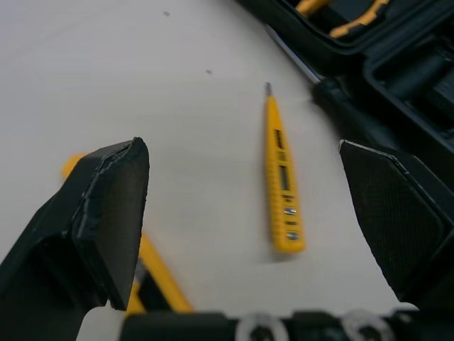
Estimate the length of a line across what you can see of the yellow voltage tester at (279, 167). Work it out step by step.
Physical size ≈ 1.9 cm
Edges: (266, 170), (292, 166)
Size in pixels = √((292 − 266)² + (170 − 166)²) = 26 px
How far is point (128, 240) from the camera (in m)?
0.07
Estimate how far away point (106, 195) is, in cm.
6.2
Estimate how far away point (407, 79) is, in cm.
19.9
